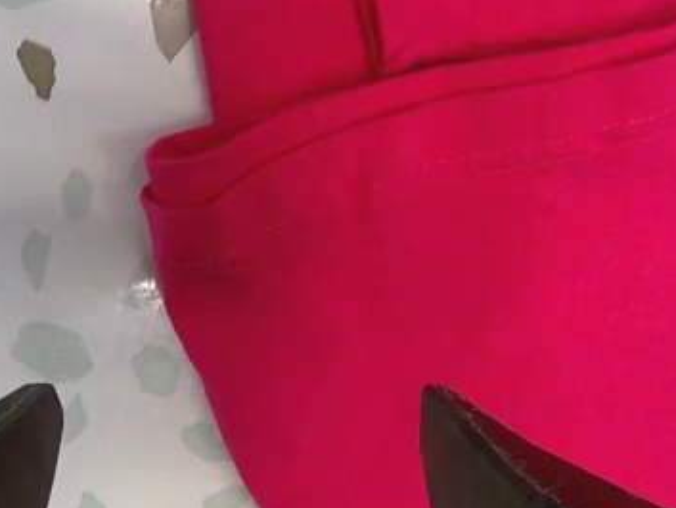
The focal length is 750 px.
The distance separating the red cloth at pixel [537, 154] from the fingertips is 3.9 inches.
